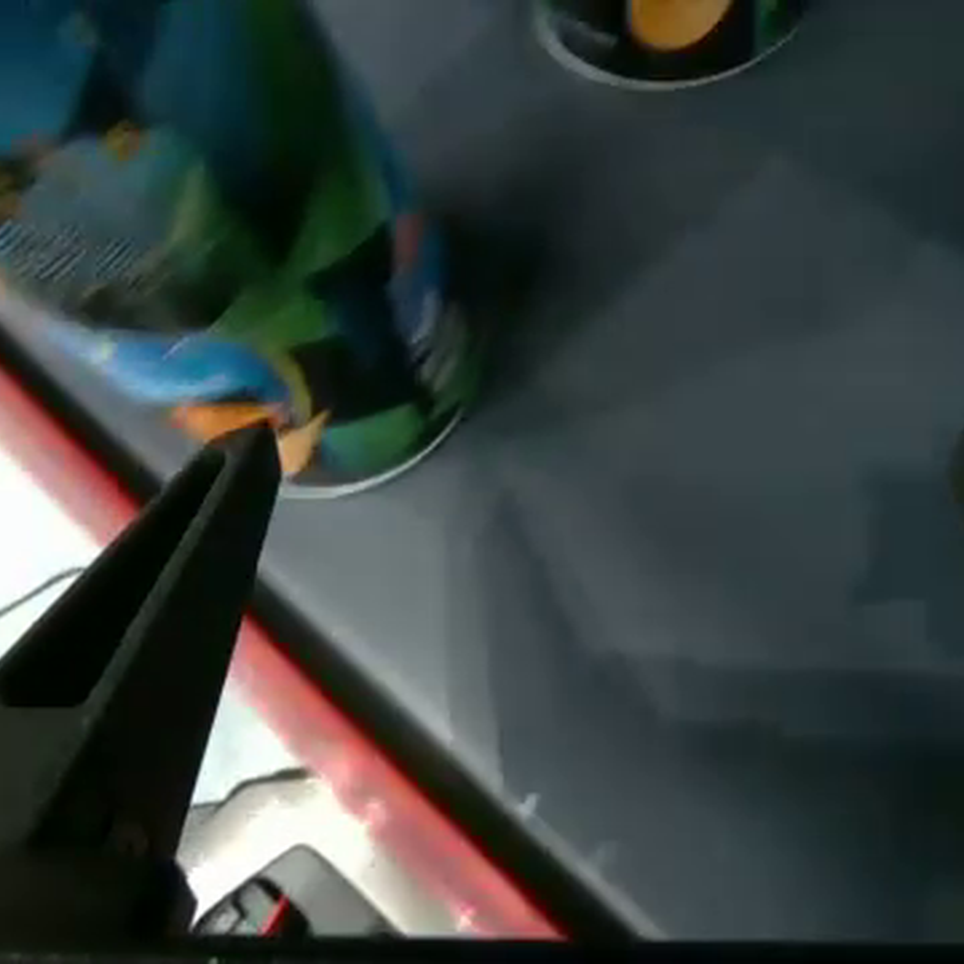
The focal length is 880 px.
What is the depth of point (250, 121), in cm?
9.6
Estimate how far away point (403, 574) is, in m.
0.166
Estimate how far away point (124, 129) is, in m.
0.085
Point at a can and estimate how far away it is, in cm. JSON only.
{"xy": [649, 44], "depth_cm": 17.9}
